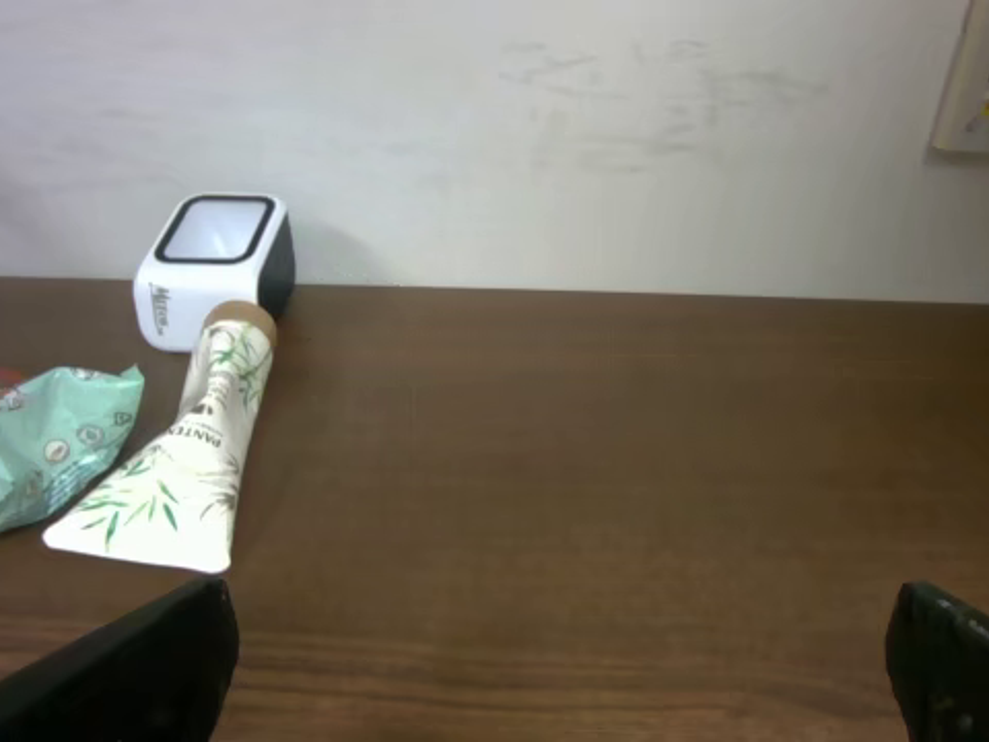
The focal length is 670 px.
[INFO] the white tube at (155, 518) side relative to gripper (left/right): Left
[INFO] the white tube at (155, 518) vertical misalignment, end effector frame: Down by 12 cm
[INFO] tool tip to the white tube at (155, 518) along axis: 18 cm
